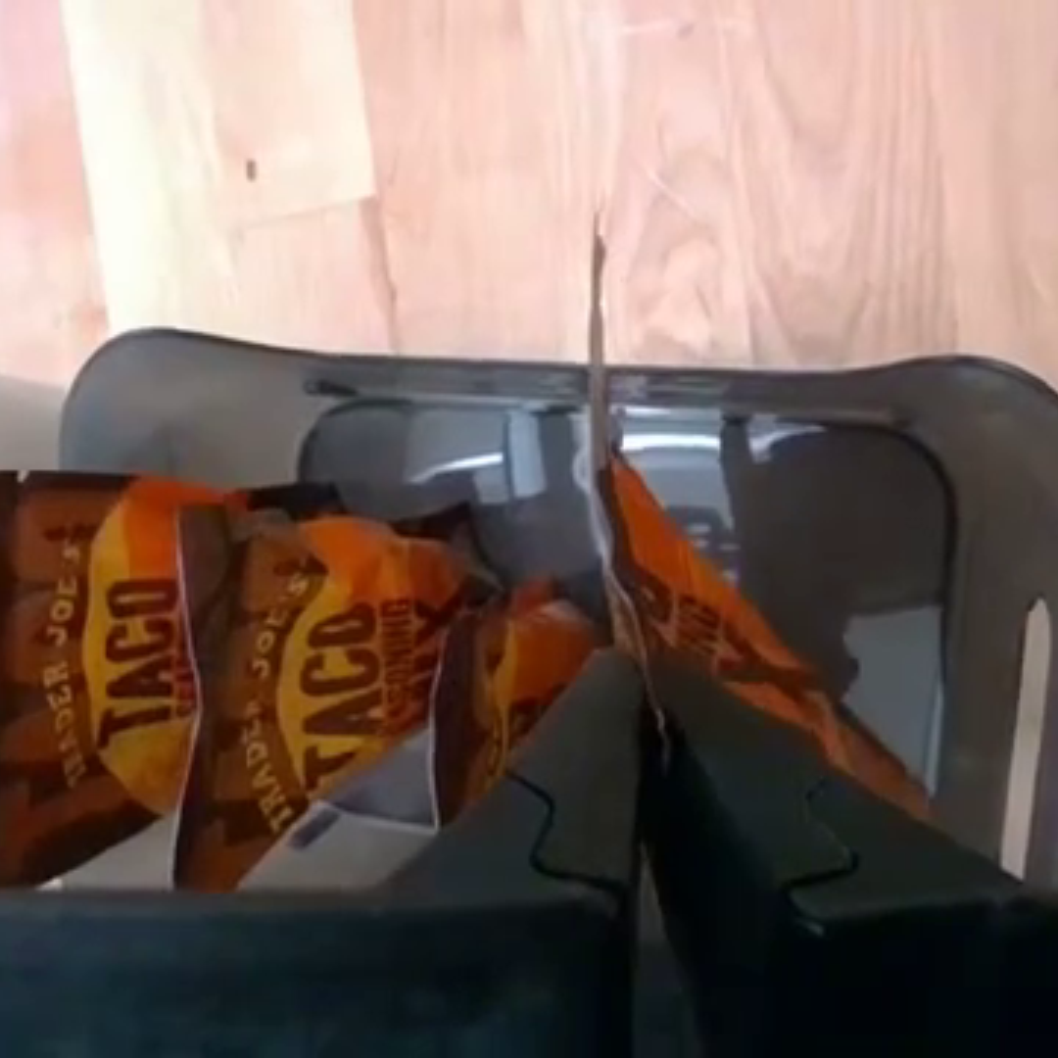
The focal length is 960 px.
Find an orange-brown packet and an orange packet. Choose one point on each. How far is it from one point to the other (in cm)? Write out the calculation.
Orange-brown packet: pixel (80, 715), depth ≈ 18.4 cm
Orange packet: pixel (330, 598), depth ≈ 16.7 cm
Difference in the image plane ≈ 5.8 cm
Depth difference = 18.4 − 16.7 = 1.7 cm
Distance = √(difference in the image plane² + depth difference²) = √(5.8² + 1.7²) = 6.0 cm
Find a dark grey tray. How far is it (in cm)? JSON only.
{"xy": [886, 489], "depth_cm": 23.0}
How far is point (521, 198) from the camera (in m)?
0.249
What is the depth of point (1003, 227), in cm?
21.9
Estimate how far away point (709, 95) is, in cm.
23.4
